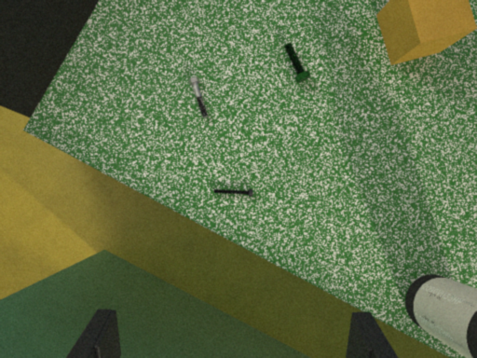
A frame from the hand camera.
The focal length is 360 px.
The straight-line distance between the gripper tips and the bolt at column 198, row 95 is 0.243 m.
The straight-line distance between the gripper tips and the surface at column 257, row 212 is 0.203 m.
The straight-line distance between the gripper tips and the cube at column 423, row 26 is 0.300 m.
